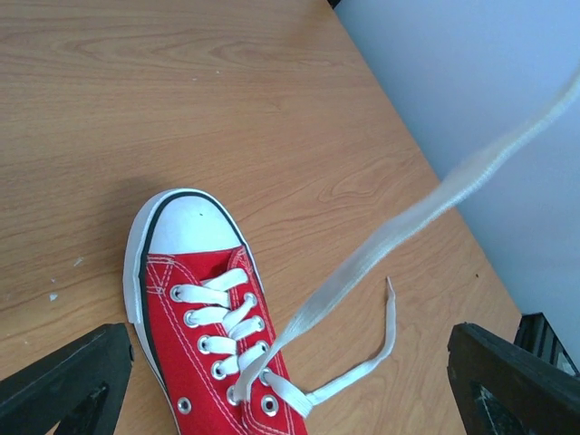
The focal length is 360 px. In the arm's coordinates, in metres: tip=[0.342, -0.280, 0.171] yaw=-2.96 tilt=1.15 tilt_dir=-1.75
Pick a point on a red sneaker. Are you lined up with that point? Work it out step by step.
Red sneaker: at (196, 305)
Where the gripper would land if lowered vertically: (122, 402)
Offset right in the image ≈ 0.017 m
Offset up in the image ≈ 0.048 m
Image right, in the arm's axes = (cos(yaw), sin(yaw)) = (cos(-2.96), sin(-2.96)) = (-0.984, -0.181)
Image up, in the arm's axes = (-sin(yaw), cos(yaw)) = (0.181, -0.984)
Move = offset right × image right + offset up × image up = 0.017 × (-0.984, -0.181) + 0.048 × (0.181, -0.984) = (-0.008, -0.050) m
Target = tip + move = (0.342, -0.280) + (-0.008, -0.050) = (0.334, -0.330) m
Distance to move = √((-0.008)² + (-0.050)²) = 0.051 m
Lined up (within 0.02 m)? 0.051 ≥ 0.02, so no
